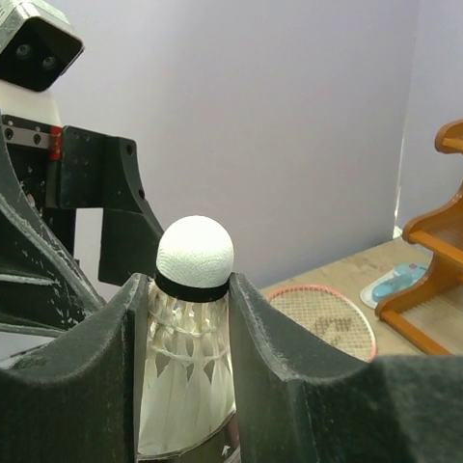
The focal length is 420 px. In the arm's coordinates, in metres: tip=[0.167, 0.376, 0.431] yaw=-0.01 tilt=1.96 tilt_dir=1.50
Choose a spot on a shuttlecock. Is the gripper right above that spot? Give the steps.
Shuttlecock: at (186, 407)
Spot straight below the gripper: (188, 280)
Offset right in the picture ≈ -0.006 m
Offset up in the picture ≈ -0.026 m
Picture right, in the arm's axes = (cos(yaw), sin(yaw)) = (cos(-0.01), sin(-0.01)) = (1.000, -0.010)
Picture up, in the arm's axes = (-sin(yaw), cos(yaw)) = (0.010, 1.000)
Move = offset right × picture right + offset up × picture up = -0.006 × (1.000, -0.010) + (-0.026) × (0.010, 1.000) = (-0.006, -0.026) m
Goal = tip + move = (0.167, 0.376) + (-0.006, -0.026) = (0.161, 0.350) m
Distance to move = √((-0.006)² + (-0.026)²) = 0.027 m
Lined up (within 0.02 m)? 0.027 ≥ 0.02, so no
